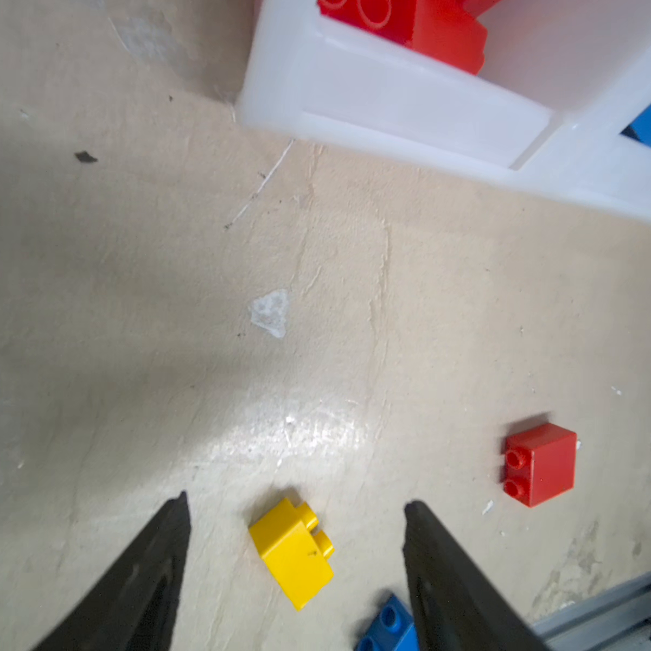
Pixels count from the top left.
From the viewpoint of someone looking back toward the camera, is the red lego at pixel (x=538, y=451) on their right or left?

left

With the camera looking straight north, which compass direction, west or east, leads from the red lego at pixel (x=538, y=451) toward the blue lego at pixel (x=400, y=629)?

west

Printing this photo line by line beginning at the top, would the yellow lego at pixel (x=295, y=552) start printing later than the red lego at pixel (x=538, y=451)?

yes

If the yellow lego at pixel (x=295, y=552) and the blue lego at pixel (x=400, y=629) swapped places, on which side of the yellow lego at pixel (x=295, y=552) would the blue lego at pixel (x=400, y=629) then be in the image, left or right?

left

